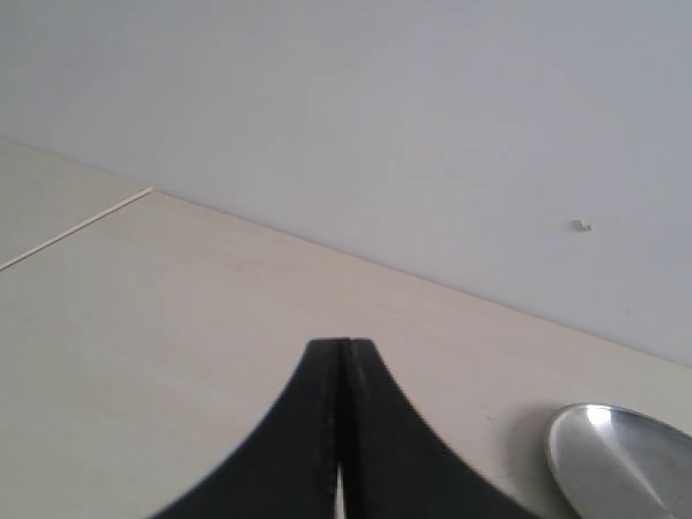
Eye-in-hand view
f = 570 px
camera to the point at (661,137) distance pls
[A] 57cm
[B] 35cm
[A] 57cm

Roughly how much farther back than the point at (246,422) is the point at (275,207)?
[A] 48cm
[B] 18cm
[C] 30cm
[D] 11cm
[C] 30cm

Judging from the image, how far is the point at (621,389) from the point at (155,89)?
[A] 62cm
[B] 121cm
[C] 31cm
[D] 16cm
[A] 62cm

Looking at this photo, is the point at (164,145) or the point at (636,408) farther from where the picture was taken?
[A] the point at (636,408)
[B] the point at (164,145)
[B] the point at (164,145)

50cm: is the point at (155,89) farther than that from the camera?
[A] Yes
[B] No
[A] Yes

is the point at (621,389) further away than 100cm from cam
[A] Yes
[B] No
[B] No

